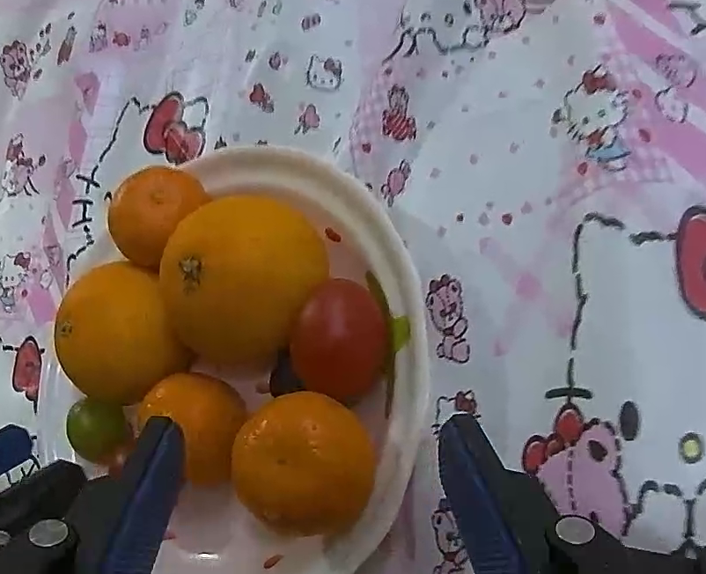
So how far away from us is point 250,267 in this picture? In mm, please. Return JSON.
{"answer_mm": 174}

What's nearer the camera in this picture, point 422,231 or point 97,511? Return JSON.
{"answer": "point 97,511"}

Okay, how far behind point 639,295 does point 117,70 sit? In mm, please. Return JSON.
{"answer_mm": 171}

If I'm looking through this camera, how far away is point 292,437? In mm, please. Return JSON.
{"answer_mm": 147}

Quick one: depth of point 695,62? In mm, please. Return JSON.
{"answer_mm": 145}

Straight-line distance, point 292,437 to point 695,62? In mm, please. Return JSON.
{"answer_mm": 177}

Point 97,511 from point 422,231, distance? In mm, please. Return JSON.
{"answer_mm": 140}

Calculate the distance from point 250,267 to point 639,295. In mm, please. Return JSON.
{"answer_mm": 119}

